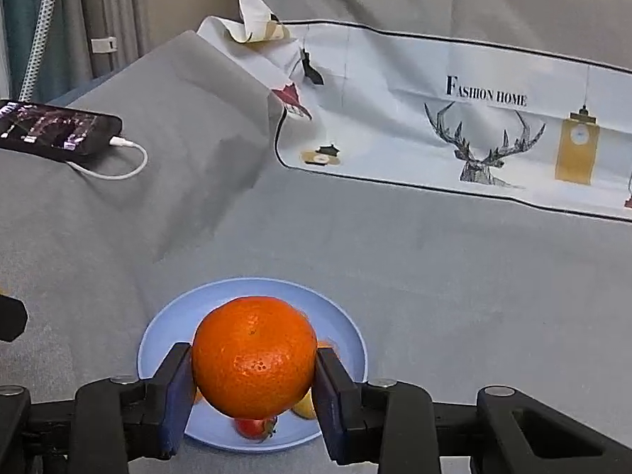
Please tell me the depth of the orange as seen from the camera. 0.128 m
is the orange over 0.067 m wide No
